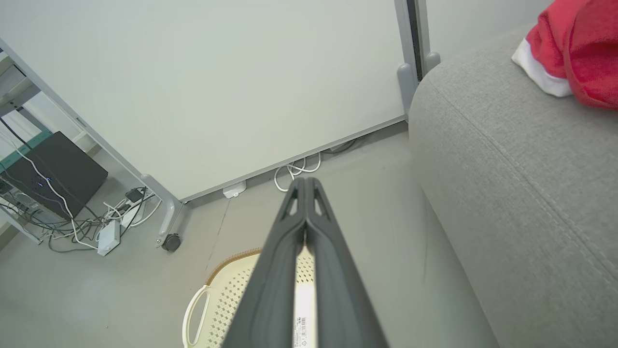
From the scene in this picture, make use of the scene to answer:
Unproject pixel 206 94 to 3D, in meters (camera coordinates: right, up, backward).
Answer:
(-0.292, 0.229, -0.685)

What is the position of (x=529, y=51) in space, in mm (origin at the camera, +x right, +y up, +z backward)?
(257, 139, -256)

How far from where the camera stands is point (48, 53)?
0.587m

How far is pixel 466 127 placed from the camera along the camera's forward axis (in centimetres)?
27.9

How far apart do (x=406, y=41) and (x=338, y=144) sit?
15.80 inches

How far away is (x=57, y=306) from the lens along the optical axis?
92.8 centimetres

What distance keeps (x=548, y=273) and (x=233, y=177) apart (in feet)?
2.841

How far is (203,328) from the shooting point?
44.9 centimetres

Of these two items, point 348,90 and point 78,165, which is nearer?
point 348,90

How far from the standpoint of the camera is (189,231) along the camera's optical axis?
3.003 feet

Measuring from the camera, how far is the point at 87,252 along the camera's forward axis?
1134 millimetres

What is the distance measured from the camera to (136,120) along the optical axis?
72.7 cm

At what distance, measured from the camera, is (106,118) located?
717 mm

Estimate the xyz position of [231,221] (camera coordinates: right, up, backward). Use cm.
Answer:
(-27.4, -17.8, -85.6)

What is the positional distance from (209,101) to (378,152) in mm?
563

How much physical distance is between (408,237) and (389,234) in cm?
4.4

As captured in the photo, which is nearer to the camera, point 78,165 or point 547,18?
point 547,18

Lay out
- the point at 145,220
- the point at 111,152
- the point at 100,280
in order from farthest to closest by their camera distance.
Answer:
the point at 145,220
the point at 100,280
the point at 111,152

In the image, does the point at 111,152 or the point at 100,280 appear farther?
the point at 100,280

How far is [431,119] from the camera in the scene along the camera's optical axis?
0.351 metres

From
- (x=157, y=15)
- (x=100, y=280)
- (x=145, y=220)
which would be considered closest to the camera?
(x=157, y=15)

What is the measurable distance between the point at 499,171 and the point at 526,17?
2.205 ft

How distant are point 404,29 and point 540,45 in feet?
1.425
